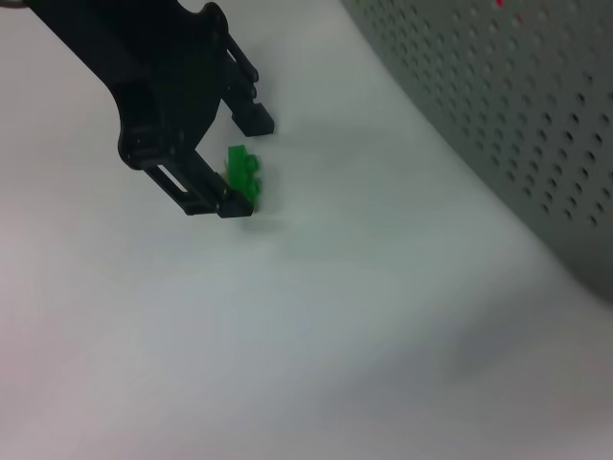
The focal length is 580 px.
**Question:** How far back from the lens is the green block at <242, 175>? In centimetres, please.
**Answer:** around 31.1 cm

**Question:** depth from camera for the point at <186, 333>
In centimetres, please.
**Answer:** around 29.5 cm

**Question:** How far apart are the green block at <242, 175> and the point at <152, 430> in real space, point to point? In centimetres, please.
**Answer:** around 13.4 cm

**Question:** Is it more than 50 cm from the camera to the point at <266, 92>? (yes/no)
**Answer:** no

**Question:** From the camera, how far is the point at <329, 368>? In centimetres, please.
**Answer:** around 27.1 cm

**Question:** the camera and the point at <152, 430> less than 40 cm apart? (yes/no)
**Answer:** yes

